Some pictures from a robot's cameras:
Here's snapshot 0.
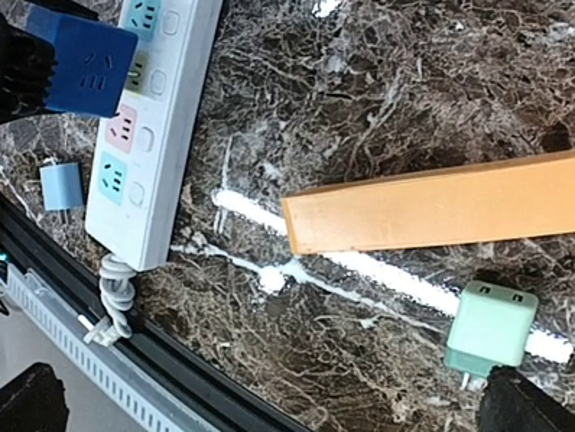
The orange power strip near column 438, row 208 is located 14 cm from the end effector's fingertips.
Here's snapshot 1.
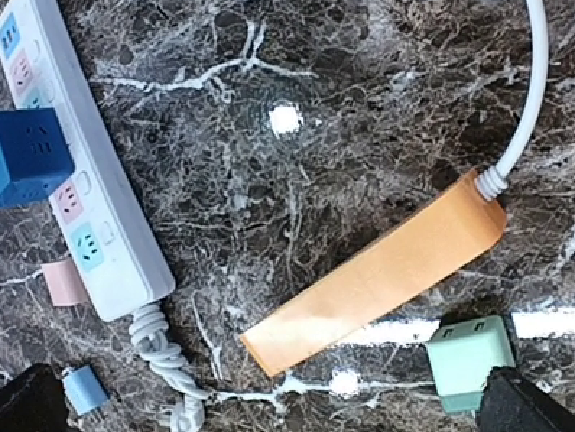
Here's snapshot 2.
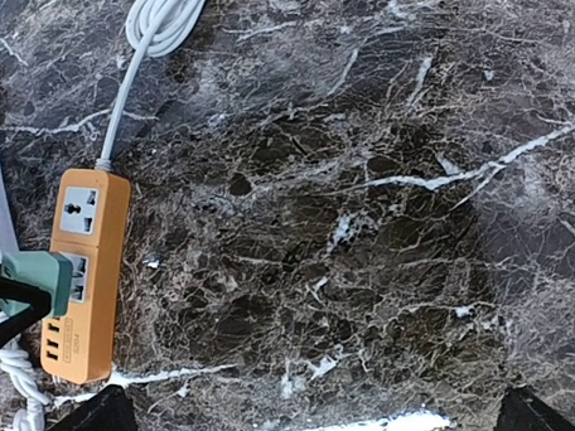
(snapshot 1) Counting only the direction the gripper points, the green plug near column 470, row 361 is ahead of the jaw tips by 9 cm.
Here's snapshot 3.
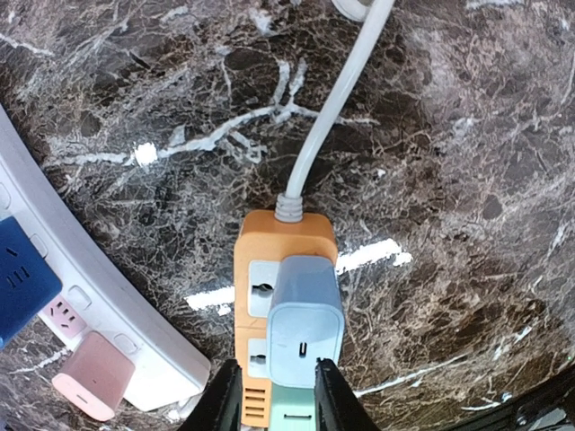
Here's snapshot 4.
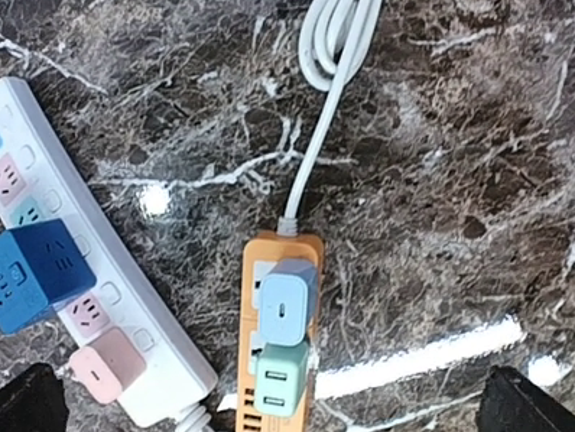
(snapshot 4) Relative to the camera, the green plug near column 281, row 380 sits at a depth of 27 cm.
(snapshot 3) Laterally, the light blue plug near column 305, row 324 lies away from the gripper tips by 1 cm right.
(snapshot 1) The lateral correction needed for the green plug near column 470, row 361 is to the right.
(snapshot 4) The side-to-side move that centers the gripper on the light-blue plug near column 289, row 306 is 1 cm right.
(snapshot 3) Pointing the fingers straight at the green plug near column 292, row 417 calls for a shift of 1 cm right and 5 cm down.
